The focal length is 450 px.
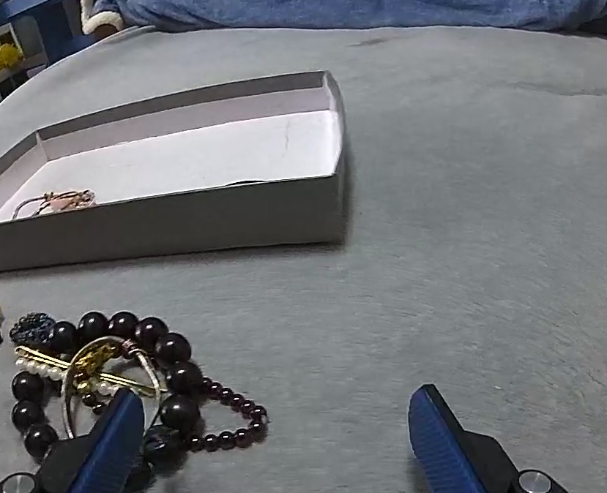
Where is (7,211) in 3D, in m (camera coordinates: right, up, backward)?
(-0.246, 0.034, -0.319)

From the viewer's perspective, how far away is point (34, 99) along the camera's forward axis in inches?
24.50

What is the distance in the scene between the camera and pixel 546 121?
33.5 centimetres

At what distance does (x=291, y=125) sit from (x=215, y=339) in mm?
219

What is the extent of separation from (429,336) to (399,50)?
0.498 metres

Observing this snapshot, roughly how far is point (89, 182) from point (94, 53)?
2.074 ft

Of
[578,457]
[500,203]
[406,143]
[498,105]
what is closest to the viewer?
[578,457]

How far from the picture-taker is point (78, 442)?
3.19 inches

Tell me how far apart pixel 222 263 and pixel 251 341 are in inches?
2.25

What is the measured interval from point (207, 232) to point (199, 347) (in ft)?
0.215

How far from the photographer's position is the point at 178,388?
15.1cm

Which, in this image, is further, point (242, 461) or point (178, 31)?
point (178, 31)

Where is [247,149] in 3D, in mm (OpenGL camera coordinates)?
(-40, 72, -327)

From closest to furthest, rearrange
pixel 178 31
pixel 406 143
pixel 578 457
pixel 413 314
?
pixel 578 457 → pixel 413 314 → pixel 406 143 → pixel 178 31

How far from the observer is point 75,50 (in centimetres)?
174.3

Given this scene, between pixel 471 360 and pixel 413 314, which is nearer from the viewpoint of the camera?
pixel 471 360

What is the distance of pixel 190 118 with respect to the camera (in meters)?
0.375

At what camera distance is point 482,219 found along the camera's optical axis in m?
0.229

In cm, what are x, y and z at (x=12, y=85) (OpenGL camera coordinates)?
(-144.7, 85.1, -182.9)

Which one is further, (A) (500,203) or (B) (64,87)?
(B) (64,87)

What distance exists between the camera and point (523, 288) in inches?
7.24

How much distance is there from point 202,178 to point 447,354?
8.10 inches

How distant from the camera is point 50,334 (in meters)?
0.171
